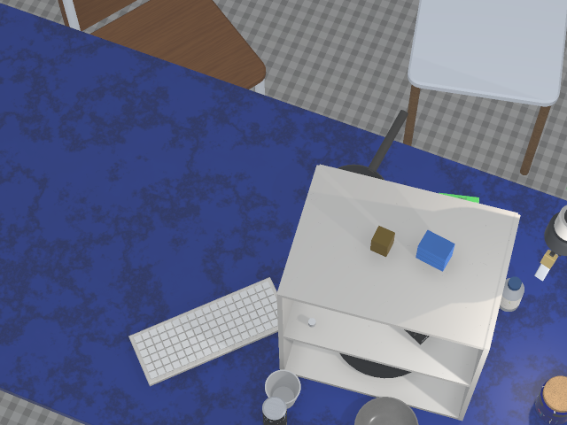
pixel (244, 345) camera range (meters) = 3.0
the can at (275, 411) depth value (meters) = 2.8
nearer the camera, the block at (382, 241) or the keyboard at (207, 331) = block
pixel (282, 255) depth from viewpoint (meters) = 3.1
